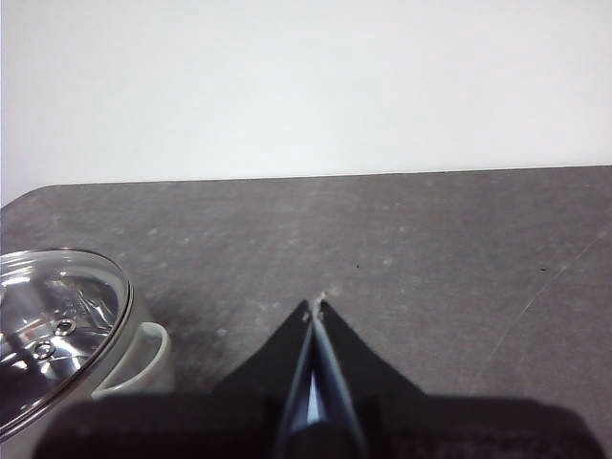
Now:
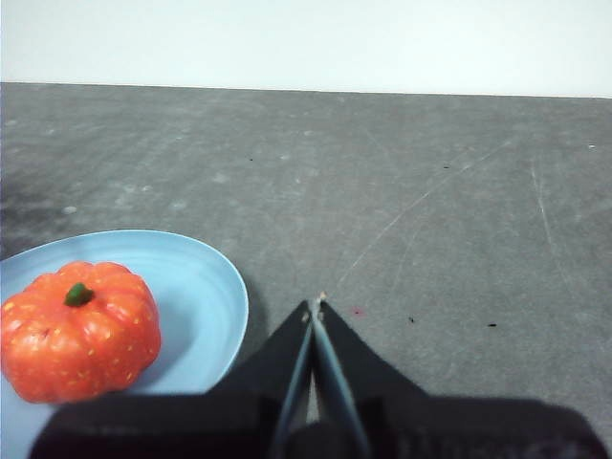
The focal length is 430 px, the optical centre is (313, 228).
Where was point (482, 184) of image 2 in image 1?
[581, 291]
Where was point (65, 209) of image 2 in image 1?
[218, 332]
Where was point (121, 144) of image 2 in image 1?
[246, 253]
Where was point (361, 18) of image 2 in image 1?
[444, 108]
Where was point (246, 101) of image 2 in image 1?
[341, 191]
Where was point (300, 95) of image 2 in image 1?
[389, 179]
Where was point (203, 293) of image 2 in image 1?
hidden
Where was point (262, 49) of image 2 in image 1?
[352, 141]
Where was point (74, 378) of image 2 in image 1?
out of view
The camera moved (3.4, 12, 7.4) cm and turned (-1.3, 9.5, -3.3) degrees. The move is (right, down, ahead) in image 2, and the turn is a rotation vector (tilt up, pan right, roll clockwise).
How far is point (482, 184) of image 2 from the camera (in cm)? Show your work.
Same point in image 1: (581, 291)
Lens distortion: small
Without the rotation = (581, 291) rotated by (1.3, -9.5, 3.3) degrees = (487, 288)
Shift in y = 288 − 184 = 104 px
Pixels from centre = 288 − 228 = 60 px
Depth = (focal length × move down − pixels from centre × move ahead) / shift = (430 × 12 − 60 × 7.4) / 104 = (5160 − 444) / 104 = 4716 / 104 = 45.3 cm
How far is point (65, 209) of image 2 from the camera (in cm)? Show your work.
Same point in image 1: (218, 332)
Lens distortion: small
Without the rotation = (218, 332) rotated by (1.3, -9.5, 3.3) degrees = (134, 319)
Shift in y = 319 − 209 = 110 px
Pixels from centre = 319 − 228 = 91 px
Depth = (focal length × move down − pixels from centre × move ahead) / shift = (430 × 12 − 91 × 7.4) / 110 = (5160 − 673.4) / 110 = 4486.6 / 110 = 40.8 cm
